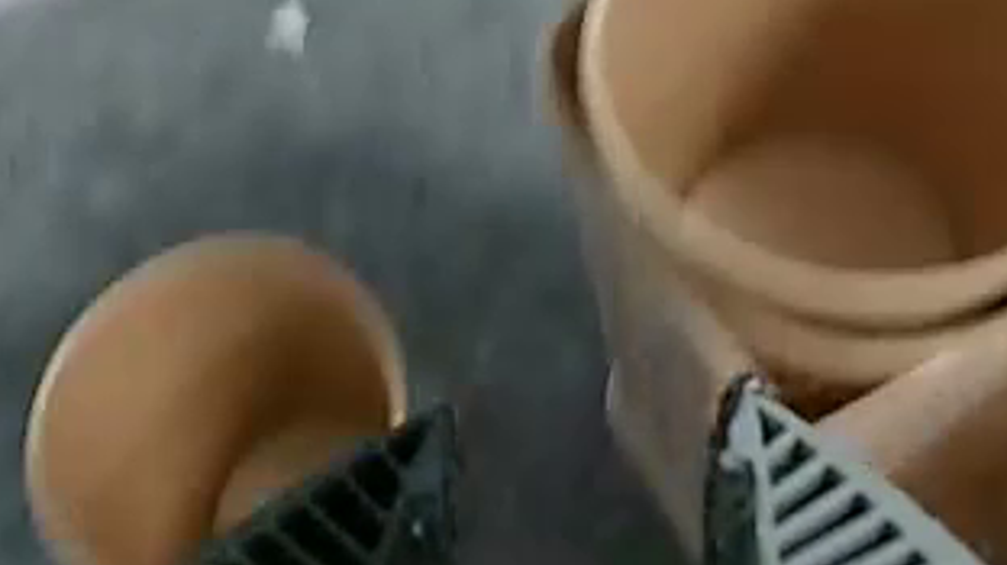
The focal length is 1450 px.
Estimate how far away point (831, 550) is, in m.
0.11
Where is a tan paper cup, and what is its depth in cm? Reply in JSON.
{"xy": [233, 359], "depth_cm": 32.0}
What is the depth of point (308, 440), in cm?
35.8
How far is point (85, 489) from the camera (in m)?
0.29
